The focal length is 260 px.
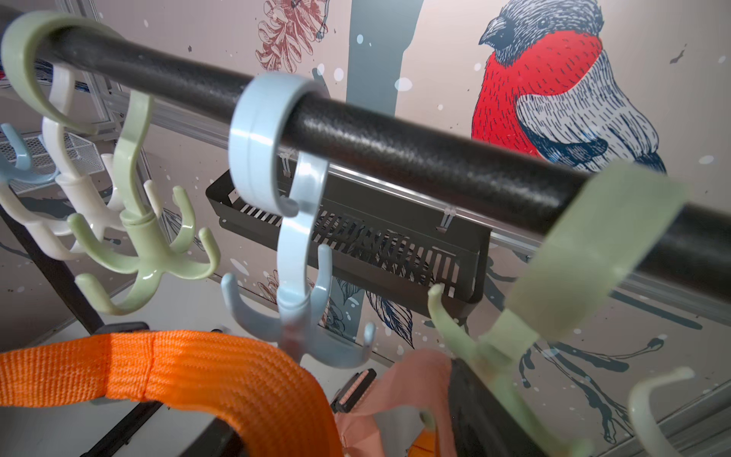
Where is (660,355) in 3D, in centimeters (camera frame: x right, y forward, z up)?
(46.2, 39.8, -18.9)

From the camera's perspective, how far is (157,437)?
0.450 metres

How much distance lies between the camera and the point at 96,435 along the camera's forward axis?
44.0cm

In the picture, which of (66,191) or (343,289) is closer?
(66,191)

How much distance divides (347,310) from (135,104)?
57.6 cm

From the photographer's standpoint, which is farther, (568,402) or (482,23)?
(568,402)

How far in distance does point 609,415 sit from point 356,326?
1.708 ft

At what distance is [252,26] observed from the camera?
1.350ft

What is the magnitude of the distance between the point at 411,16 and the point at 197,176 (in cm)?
56.0

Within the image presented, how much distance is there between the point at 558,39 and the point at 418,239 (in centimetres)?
28.1

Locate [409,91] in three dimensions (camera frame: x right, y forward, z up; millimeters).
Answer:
(68, 375, 183)

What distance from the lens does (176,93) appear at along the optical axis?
0.279ft

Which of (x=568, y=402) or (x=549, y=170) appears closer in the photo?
(x=549, y=170)

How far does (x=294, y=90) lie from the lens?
69mm

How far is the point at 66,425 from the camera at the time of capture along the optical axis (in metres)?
0.443

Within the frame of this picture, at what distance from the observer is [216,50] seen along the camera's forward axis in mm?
451

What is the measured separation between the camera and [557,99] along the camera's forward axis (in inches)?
12.42

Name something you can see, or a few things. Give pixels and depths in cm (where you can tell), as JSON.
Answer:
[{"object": "strap", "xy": [190, 367]}, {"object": "blue hook", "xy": [293, 308], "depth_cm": 11.6}]
